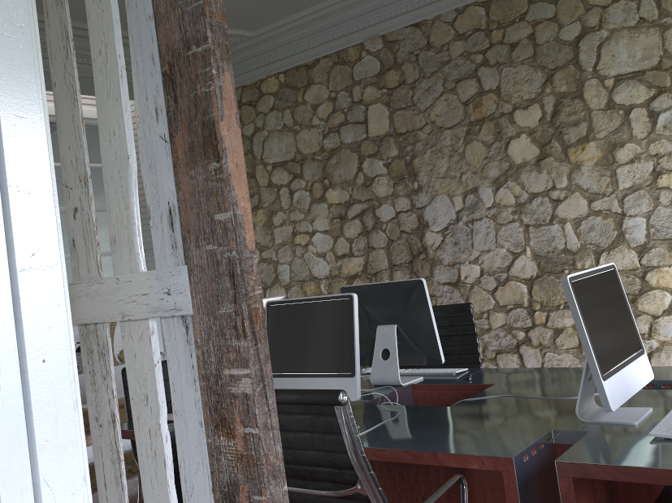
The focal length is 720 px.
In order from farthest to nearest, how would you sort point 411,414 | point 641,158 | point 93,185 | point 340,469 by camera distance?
1. point 93,185
2. point 641,158
3. point 411,414
4. point 340,469

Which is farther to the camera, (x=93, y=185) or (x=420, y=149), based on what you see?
(x=93, y=185)

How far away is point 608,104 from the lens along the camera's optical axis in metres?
3.88

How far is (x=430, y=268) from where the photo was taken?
4.62 metres

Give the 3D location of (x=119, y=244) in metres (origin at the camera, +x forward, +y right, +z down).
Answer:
(1.88, -0.57, -0.02)

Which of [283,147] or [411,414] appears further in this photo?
[283,147]

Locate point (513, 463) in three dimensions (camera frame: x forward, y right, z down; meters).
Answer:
(2.09, 0.51, 0.60)

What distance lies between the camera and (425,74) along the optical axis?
4527 millimetres

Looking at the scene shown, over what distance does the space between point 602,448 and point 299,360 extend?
1.29 meters

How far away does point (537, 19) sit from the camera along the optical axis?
13.4 feet

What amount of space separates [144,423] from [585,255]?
2.88m

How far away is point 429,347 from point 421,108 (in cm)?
180

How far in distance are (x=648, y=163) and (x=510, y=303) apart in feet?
3.64

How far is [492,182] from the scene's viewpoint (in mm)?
4322

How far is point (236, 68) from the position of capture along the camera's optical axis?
5.43 m

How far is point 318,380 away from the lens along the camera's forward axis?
9.60ft

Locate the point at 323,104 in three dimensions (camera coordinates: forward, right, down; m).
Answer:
(5.03, -0.09, -1.04)

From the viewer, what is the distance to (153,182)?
5.85 ft

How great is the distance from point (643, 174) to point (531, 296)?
3.05 ft

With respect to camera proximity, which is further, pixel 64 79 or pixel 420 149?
pixel 420 149

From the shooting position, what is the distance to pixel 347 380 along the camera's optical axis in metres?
2.83

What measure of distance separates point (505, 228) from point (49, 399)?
128 inches

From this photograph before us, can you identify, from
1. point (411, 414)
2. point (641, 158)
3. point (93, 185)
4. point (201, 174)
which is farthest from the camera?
point (93, 185)
